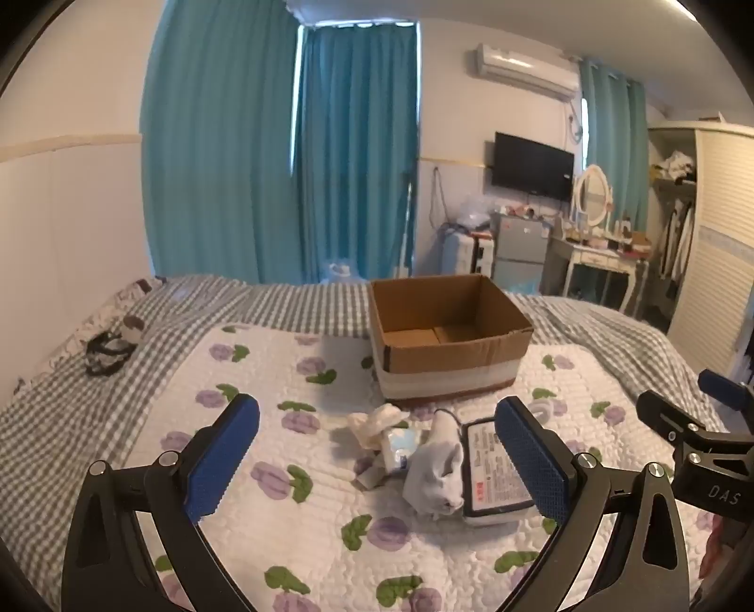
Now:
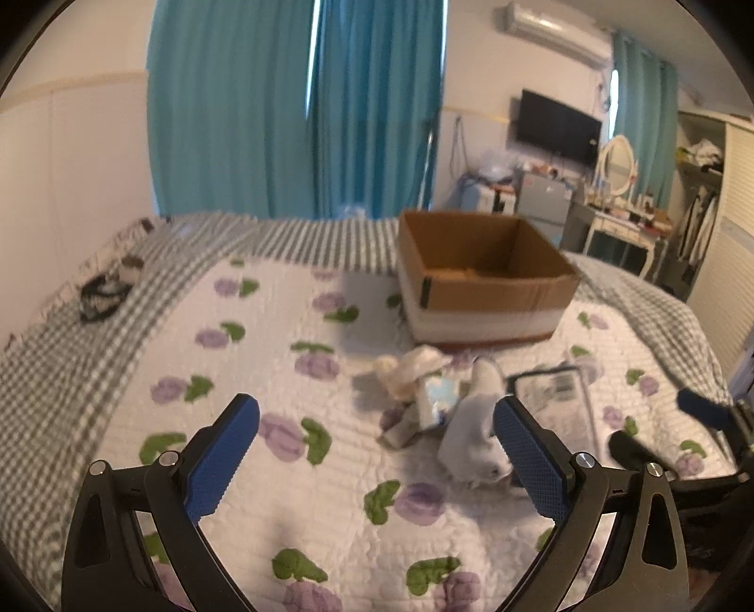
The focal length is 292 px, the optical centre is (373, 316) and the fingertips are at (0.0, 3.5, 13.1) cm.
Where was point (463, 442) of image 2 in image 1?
[419, 482]
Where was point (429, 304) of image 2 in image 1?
[391, 368]
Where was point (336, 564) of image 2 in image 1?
[317, 581]
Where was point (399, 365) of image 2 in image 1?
[367, 421]
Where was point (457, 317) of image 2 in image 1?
[416, 376]
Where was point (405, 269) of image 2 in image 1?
[374, 335]
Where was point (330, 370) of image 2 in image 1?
[312, 426]
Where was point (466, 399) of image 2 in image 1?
[423, 447]
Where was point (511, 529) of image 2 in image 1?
[471, 553]
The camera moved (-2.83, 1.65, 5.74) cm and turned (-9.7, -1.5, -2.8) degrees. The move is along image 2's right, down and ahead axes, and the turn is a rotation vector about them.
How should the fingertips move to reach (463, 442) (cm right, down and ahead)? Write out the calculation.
Same point in image 1: (419, 482)
Lens distortion: too large to triangulate
Depth ≈ 21.3 cm
Right of the camera ≈ 7.3 cm
Down from the camera ≈ 10.2 cm
Offset = (right, down, depth) - fingertips = (7.3, 10.2, 21.3) - (0.0, 3.5, 13.1) = (7.3, 6.7, 8.2) cm
Between the fingers? no
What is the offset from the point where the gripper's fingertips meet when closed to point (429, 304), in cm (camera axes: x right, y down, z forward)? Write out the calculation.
Same point in image 1: (391, 368)
Lens distortion: small
Without the rotation = (391, 368) rotated by (9.7, 1.5, 2.8) degrees = (397, 319)
Shift in x = 397 - 429 = -32 px
Pixels from centre = 397 - 373 = 24 px
Depth = (focal length × move right - pixels from centre × move ahead) / shift = (292 × (-2.83) - 24 × 5.74) / (-32) = (-826.36 - 137.76) / (-32) = -964.12 / (-32) = 30.1 cm
Right of the camera = (x - centre x) × depth / focal length = (429 - 373) × 30.1 / 292 = 5.8 cm
Down from the camera = (y - centre y) × depth / focal length = (304 - 316) × 30.1 / 292 = -1.2 cm
Offset = (right, down, depth) - fingertips = (5.8, -1.2, 30.1) - (0.0, 3.5, 13.1) = (5.8, -4.7, 17.0) cm
Between the fingers? no
